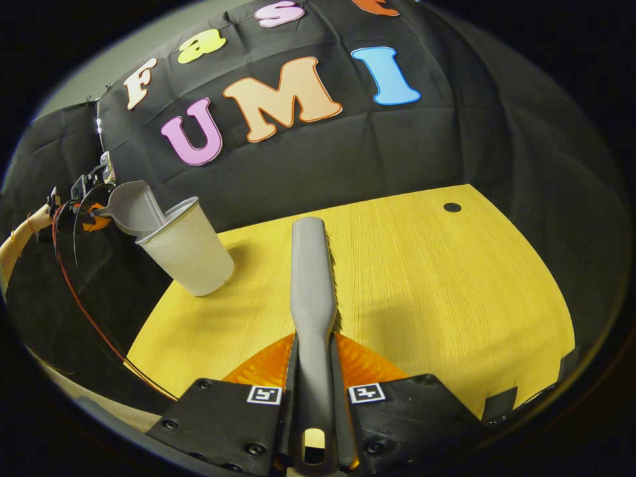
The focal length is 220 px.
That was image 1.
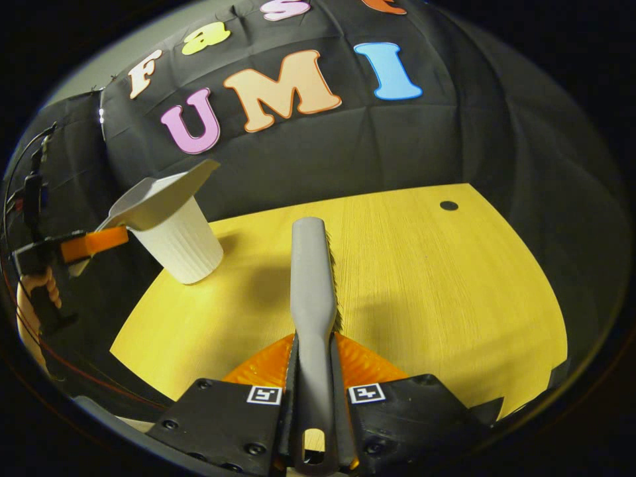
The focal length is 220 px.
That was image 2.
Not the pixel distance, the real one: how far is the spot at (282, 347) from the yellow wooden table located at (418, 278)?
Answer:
About 35.8 centimetres, straight-line.
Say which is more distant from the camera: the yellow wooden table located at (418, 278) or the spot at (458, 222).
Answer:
The spot at (458, 222) is the farther one.
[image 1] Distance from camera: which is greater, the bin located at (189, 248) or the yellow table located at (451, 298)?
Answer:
The bin is further away.
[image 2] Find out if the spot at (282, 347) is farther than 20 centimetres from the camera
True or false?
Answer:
false
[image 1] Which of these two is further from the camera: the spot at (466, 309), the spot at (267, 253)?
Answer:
The spot at (267, 253) is further.
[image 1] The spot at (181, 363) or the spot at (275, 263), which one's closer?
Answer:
Going with the spot at (181, 363).
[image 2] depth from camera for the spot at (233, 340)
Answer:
The camera is 36.2 centimetres from the spot at (233, 340).
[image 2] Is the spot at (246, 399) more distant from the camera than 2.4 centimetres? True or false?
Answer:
true
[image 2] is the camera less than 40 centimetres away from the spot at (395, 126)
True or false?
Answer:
false
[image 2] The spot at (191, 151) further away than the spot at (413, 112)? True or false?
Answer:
true
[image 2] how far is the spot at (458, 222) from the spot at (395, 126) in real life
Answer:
It's about 49.6 centimetres.
